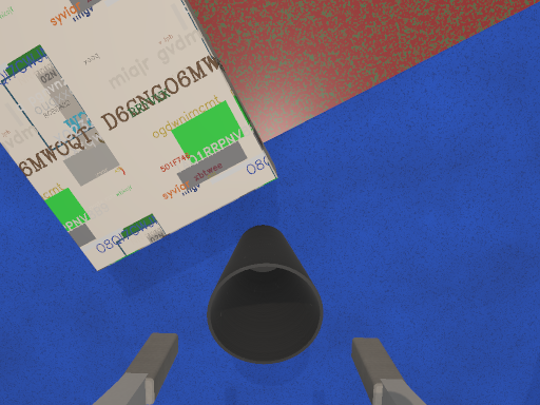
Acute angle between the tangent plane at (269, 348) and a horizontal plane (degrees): 83°
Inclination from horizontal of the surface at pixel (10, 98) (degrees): 0°
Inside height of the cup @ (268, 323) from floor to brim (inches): 3 in
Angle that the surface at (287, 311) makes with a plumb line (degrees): 8°
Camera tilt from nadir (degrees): 17°
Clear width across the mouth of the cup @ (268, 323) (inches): 2 in
